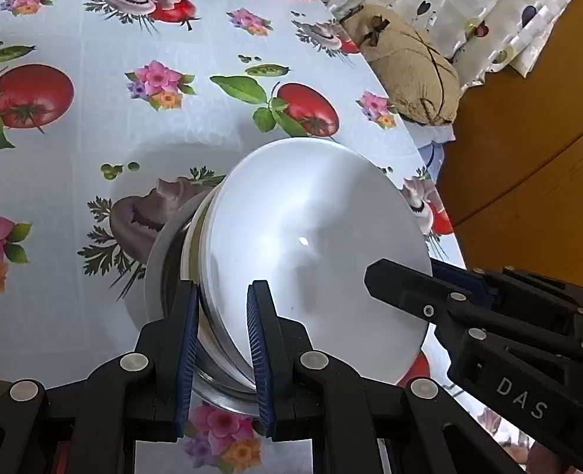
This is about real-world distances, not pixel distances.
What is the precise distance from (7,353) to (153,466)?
98 mm

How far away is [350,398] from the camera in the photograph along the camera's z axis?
71 mm

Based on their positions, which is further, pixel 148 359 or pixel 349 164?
pixel 349 164

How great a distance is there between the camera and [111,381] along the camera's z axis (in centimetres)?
6.7

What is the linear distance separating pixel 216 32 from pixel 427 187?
272 mm

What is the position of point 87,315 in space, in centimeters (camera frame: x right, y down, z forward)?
(-10.7, 4.5, 17.0)

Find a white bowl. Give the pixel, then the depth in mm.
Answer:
(316, 253), 186 mm

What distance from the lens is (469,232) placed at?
3.299 ft

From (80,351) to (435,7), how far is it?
992 mm

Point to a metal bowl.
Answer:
(163,276)

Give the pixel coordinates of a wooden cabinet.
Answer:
(574, 71)

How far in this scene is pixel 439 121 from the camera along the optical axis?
0.673 metres

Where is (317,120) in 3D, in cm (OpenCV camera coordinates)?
(2.7, -10.9, 33.0)

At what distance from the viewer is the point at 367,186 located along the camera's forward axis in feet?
0.578

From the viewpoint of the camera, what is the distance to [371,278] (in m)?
0.165

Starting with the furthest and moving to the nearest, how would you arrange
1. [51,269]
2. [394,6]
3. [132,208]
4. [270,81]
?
[394,6] → [270,81] → [132,208] → [51,269]

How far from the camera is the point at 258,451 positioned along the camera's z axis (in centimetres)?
18.8

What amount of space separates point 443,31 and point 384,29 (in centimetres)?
32.0

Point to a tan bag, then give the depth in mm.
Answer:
(404,65), 600 mm

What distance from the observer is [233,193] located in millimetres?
144
